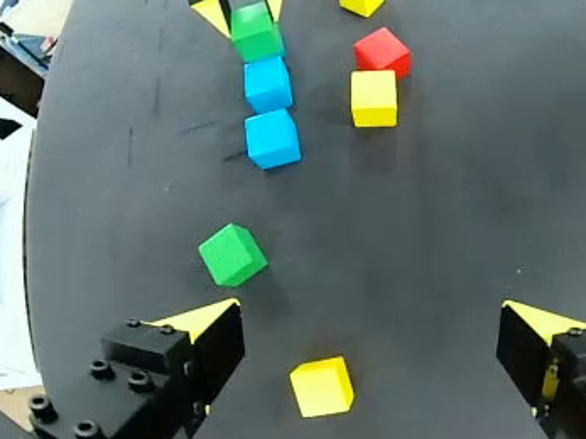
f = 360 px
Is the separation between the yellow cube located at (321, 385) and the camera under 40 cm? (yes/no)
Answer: Yes
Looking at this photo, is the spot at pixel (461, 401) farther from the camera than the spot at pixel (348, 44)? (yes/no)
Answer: No
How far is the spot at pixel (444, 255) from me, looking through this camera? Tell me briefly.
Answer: Somewhere near 22.0 cm.
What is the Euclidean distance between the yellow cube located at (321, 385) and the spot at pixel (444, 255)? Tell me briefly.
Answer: Straight line: 11.6 cm.
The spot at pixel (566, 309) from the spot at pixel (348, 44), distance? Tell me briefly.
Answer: Close to 27.0 cm.
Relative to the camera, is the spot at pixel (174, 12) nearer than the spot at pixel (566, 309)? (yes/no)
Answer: No
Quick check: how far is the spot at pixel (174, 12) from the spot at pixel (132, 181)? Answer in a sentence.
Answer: My estimate is 19.5 cm.
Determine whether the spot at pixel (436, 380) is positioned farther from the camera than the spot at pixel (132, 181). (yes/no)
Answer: No
